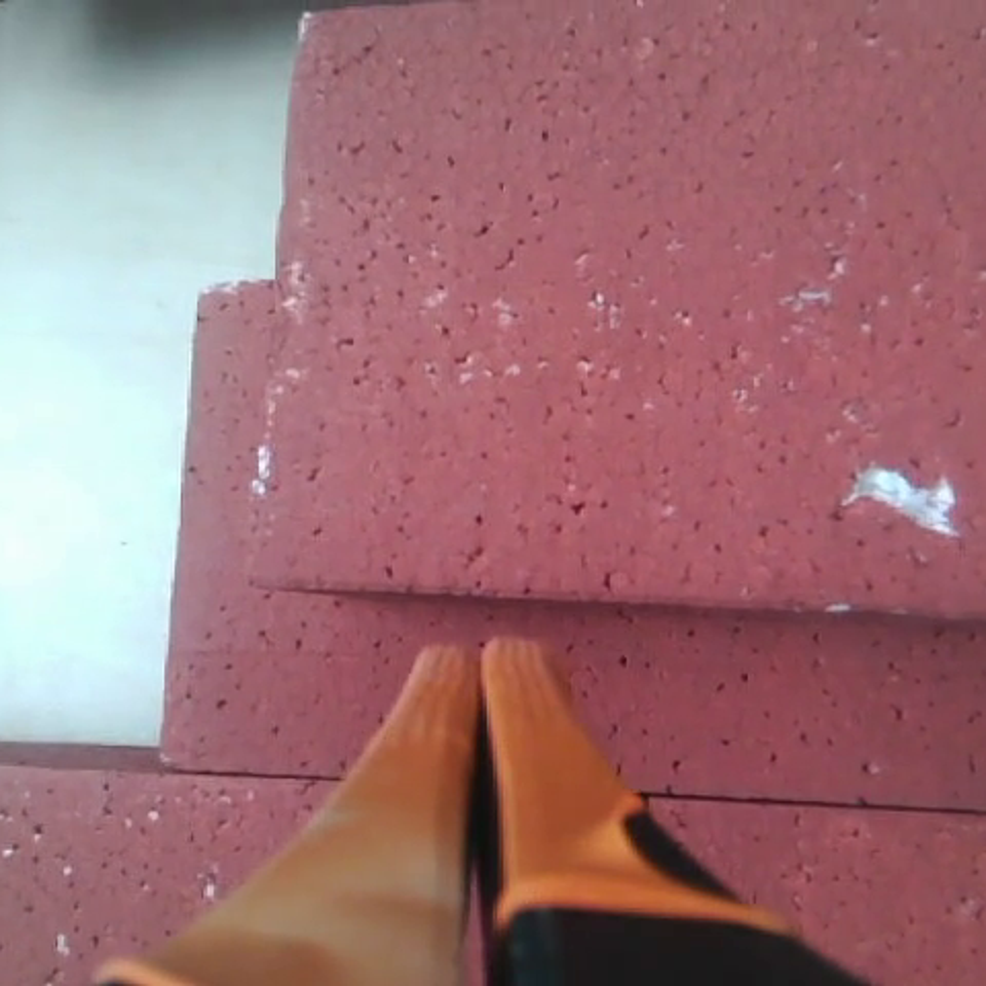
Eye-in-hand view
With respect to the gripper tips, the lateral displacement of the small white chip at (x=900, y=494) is 2.8 inches to the right.
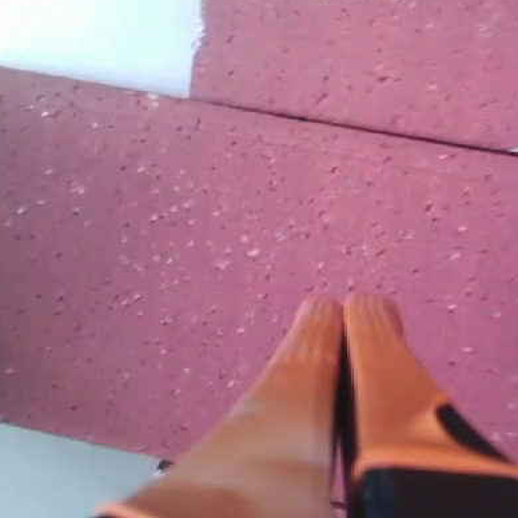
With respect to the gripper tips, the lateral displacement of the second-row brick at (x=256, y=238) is 1.1 inches to the left.
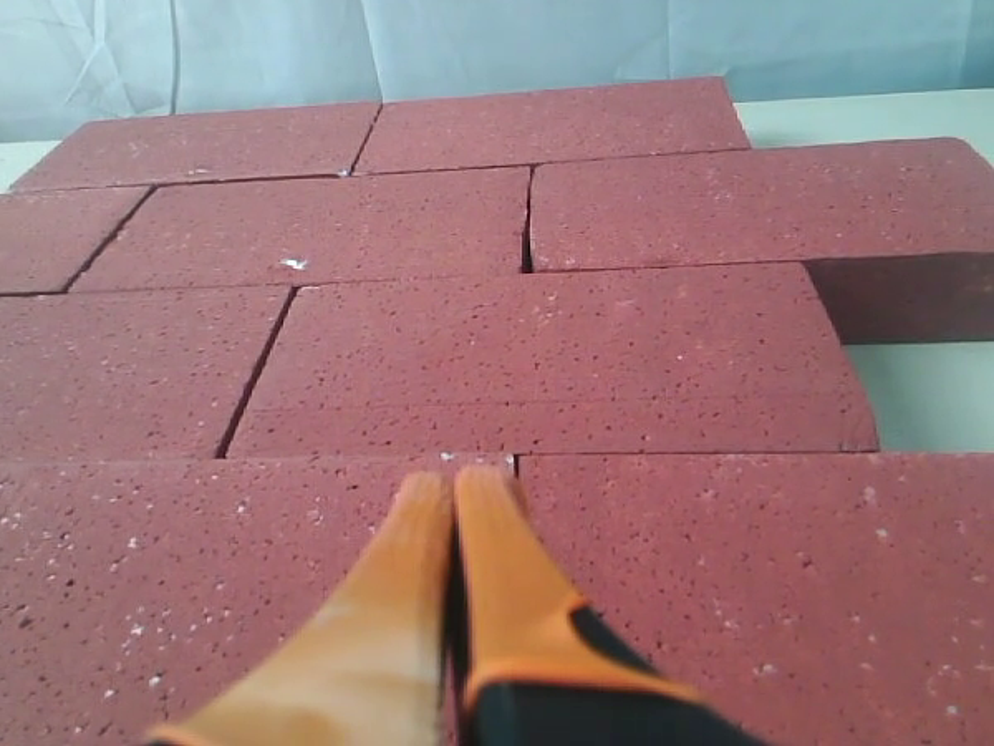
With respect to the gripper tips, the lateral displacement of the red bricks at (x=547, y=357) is 1.5 inches to the right.
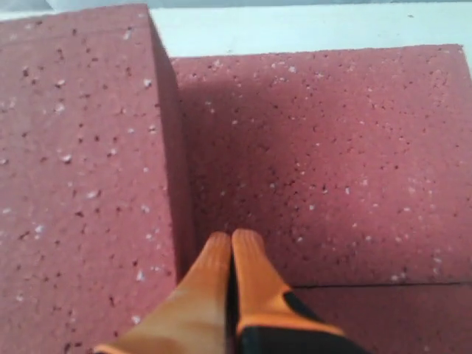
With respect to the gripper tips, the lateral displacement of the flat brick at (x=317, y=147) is 1.5 inches to the right.
